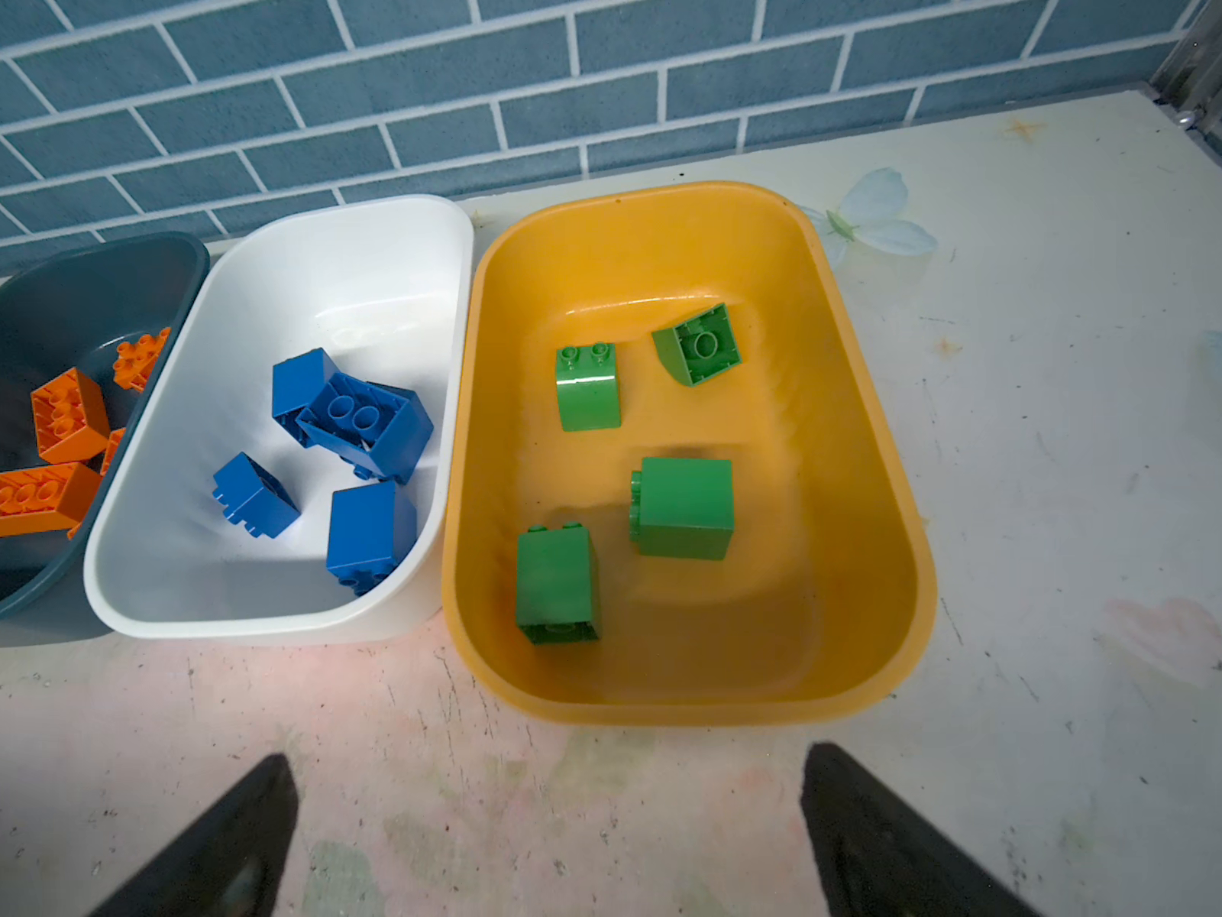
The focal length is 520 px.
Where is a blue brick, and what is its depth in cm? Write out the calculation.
Location: (508, 59)
Opposite edges: (297, 102), (566, 47)
Apparent size = √((566 - 297)² + (102 - 47)²) = 275 px
Actual size ≈ 20.7 cm
Distance = focal length × actual size / apparent size = 520 × 20.7 / 275 = 39.1 cm
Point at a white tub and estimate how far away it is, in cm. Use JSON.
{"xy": [350, 281], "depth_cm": 35.1}
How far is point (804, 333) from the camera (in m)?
0.246
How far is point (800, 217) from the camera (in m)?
0.248
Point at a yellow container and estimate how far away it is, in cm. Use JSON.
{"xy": [787, 632], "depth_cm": 22.2}
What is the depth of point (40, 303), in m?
0.356
